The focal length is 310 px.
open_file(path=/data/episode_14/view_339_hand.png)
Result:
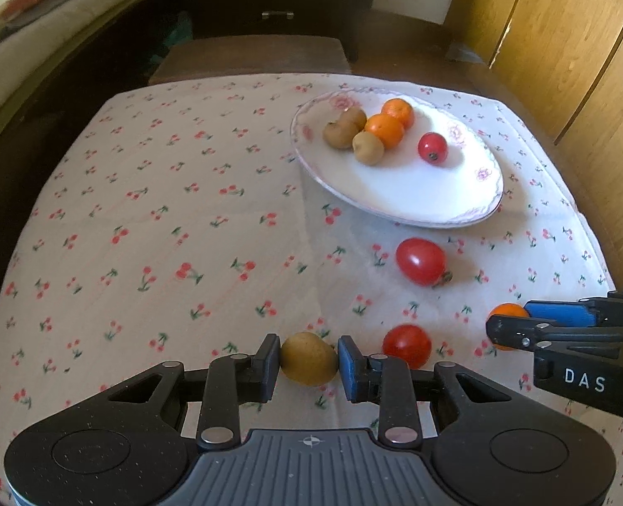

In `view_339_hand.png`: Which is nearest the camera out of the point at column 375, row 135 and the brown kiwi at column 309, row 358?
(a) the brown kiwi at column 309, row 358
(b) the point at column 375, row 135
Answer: (a)
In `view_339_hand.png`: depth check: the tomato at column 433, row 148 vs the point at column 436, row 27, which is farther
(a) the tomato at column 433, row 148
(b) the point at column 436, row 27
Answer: (b)
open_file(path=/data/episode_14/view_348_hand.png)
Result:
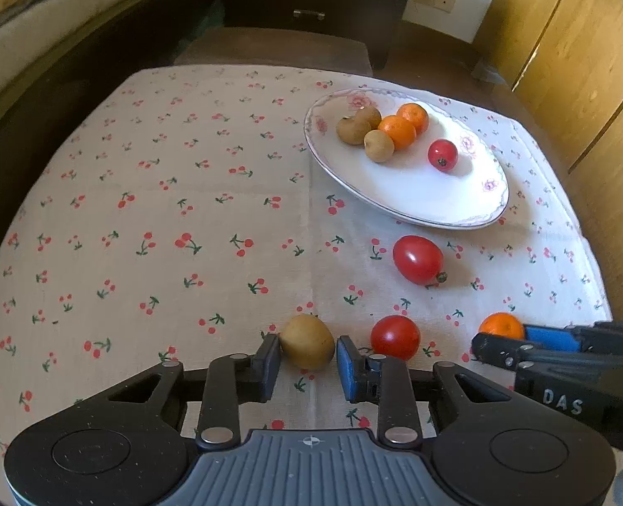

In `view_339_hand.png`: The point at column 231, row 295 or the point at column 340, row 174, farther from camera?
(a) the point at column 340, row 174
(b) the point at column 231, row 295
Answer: (a)
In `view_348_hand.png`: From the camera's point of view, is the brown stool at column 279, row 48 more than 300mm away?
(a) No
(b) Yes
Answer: (b)
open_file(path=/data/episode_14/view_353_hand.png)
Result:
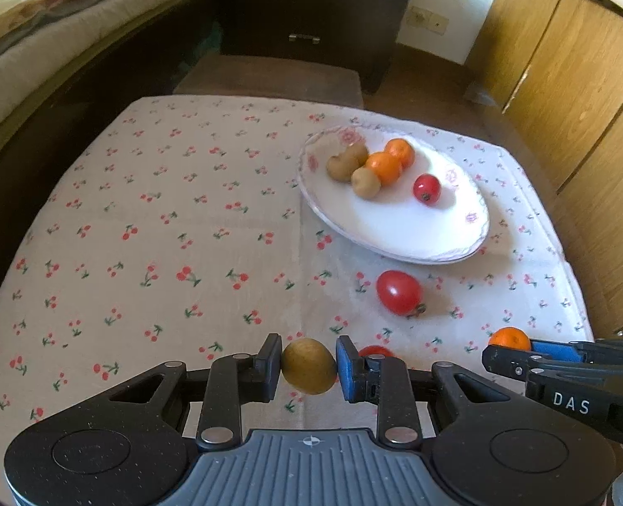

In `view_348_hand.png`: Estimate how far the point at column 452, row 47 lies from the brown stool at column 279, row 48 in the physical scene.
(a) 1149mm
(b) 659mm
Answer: (a)
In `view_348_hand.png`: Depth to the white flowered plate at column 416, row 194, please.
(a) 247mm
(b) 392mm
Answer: (a)
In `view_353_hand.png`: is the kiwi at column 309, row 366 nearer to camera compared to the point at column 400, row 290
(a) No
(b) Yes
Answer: (b)
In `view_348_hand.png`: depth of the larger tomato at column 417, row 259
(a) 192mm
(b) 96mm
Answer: (a)
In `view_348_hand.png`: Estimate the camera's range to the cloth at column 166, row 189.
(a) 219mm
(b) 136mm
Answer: (a)
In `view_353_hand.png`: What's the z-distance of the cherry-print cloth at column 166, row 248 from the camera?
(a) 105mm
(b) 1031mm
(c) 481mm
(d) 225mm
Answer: (d)
